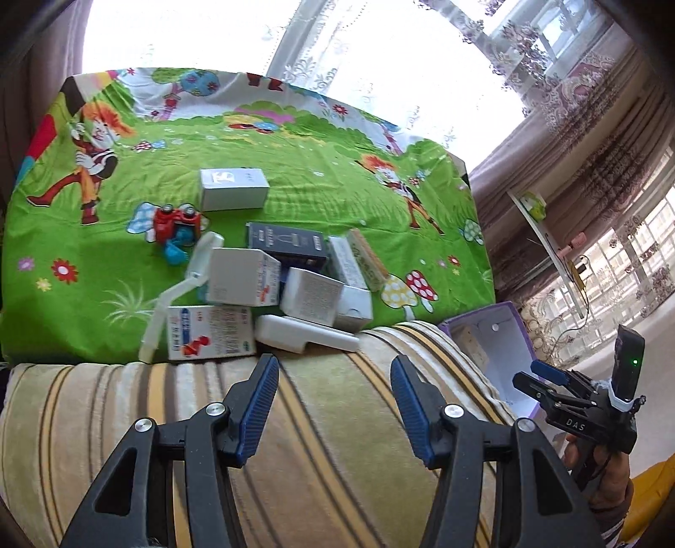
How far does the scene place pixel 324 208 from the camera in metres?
0.374

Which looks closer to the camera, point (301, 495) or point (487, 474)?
point (301, 495)

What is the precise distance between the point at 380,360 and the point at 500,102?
3.797 ft

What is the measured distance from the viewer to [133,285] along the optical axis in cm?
19.7

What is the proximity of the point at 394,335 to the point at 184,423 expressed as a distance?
21.2cm

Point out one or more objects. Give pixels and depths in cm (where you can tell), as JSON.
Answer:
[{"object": "striped cushion", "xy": [309, 436], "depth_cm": 13.4}, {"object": "green cartoon-print sheet", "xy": [295, 168], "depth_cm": 40.3}, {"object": "window", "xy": [379, 50]}]

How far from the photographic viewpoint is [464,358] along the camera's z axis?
244 millimetres

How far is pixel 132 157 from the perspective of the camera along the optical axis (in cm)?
26.5

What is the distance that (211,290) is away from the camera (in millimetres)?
174

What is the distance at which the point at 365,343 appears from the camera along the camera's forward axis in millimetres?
224

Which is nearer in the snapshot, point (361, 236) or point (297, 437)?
point (297, 437)

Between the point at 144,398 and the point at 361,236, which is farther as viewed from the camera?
the point at 361,236

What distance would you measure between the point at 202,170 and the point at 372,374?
0.289 m

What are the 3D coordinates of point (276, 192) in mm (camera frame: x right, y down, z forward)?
(-81, -142, 348)

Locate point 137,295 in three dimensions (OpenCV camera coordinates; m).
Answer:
(-0.184, 0.004, 0.195)

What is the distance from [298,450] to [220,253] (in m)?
0.140

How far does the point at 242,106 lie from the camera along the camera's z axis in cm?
46.7

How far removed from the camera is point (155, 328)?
176mm
